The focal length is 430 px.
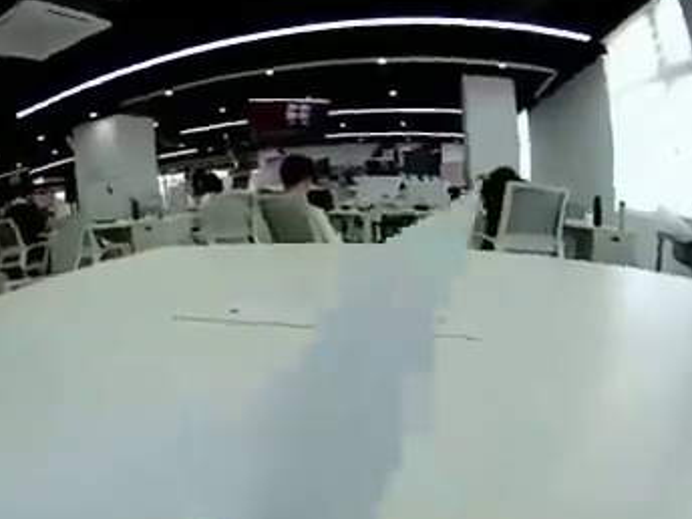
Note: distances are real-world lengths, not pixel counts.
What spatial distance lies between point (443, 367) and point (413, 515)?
0.502 ft

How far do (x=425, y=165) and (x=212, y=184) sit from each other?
3033mm

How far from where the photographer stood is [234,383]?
25.6 cm

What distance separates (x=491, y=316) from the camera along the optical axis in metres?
0.408

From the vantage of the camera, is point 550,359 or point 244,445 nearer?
point 244,445

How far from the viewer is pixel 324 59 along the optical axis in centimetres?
502.0

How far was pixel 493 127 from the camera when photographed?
5294 mm

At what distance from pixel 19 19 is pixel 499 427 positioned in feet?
11.509

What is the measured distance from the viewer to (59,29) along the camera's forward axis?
7.978 feet

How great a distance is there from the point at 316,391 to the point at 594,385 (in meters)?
0.195

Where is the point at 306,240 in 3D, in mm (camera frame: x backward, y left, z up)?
(-2328, 212, 105)

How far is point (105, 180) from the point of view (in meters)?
4.958

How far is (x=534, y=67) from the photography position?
480.1cm

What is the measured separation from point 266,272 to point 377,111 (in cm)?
577.0

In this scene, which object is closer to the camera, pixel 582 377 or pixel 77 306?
pixel 582 377

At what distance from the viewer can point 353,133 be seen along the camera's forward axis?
596.5 cm

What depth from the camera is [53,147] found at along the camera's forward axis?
468.4 cm

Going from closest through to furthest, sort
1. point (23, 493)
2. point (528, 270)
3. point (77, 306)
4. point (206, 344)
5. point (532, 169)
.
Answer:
1. point (23, 493)
2. point (206, 344)
3. point (77, 306)
4. point (528, 270)
5. point (532, 169)

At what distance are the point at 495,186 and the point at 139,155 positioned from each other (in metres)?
4.531

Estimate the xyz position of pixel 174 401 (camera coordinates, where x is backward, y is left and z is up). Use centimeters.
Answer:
(-22.9, 10.2, -8.5)

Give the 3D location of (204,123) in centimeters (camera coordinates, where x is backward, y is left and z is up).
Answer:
(-532.7, 179.4, 190.2)

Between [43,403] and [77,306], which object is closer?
[43,403]

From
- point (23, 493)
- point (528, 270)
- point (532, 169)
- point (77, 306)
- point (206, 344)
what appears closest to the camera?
point (23, 493)
